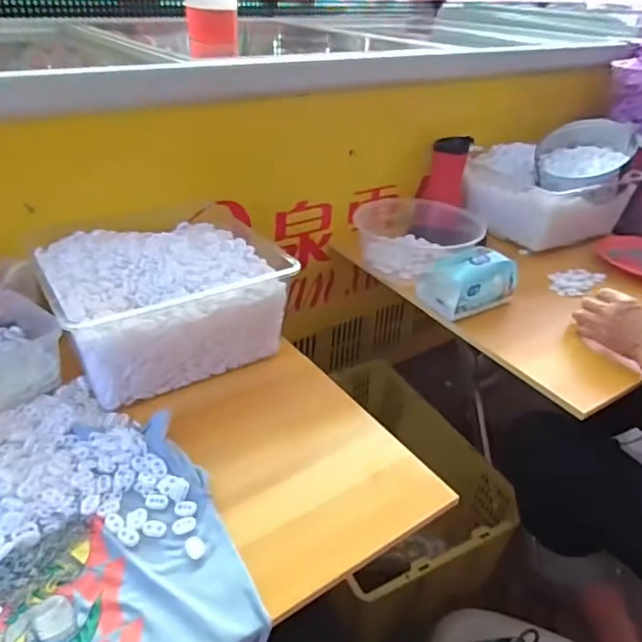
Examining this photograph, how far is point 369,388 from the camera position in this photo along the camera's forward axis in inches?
49.05

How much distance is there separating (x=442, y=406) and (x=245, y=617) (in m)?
0.801

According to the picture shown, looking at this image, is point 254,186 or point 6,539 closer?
point 6,539

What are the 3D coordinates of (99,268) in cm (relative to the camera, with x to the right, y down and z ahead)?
(-28.7, -6.8, 67.9)

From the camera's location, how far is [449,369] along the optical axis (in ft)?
3.826

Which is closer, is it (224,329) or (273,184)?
(224,329)

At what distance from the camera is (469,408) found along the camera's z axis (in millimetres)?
1102

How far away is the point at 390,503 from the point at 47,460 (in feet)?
1.213

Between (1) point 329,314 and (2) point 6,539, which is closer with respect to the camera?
(2) point 6,539

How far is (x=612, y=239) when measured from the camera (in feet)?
3.799

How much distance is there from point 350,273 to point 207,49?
0.571 metres

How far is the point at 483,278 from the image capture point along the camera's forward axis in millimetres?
844

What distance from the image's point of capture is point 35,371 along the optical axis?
2.171ft

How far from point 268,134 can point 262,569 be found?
1263 millimetres

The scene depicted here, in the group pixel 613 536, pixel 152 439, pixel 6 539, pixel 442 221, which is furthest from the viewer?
pixel 442 221

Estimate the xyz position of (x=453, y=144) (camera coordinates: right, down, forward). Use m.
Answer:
(0.277, -0.370, 1.096)

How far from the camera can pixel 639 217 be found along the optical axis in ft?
6.951

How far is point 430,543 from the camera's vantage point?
1094 mm

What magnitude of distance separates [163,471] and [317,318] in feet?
2.352

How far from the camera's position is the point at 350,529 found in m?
0.523

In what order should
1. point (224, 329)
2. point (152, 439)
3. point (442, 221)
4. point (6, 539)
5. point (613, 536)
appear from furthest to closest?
point (442, 221) > point (613, 536) > point (224, 329) > point (152, 439) > point (6, 539)

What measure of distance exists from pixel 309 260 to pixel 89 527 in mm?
705

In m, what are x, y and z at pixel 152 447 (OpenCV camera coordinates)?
(-0.187, 0.141, 0.581)
